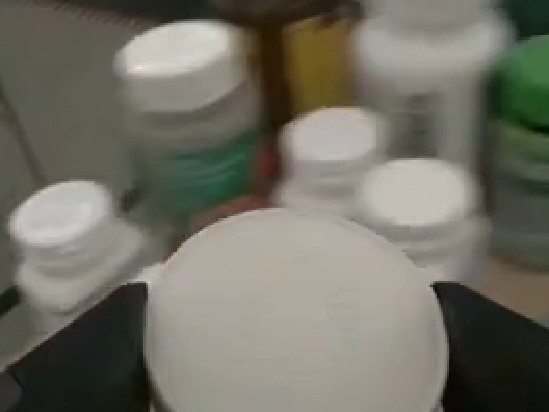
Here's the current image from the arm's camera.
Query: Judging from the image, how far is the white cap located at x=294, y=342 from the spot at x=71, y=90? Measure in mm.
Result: 2636 mm
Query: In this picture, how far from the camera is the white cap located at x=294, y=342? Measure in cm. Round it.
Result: 9 cm
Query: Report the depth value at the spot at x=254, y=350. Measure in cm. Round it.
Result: 9 cm
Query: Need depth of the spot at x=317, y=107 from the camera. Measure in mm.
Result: 342 mm
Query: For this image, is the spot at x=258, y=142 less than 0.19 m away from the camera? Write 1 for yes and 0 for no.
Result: 0
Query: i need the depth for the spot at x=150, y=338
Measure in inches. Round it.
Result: 4 in
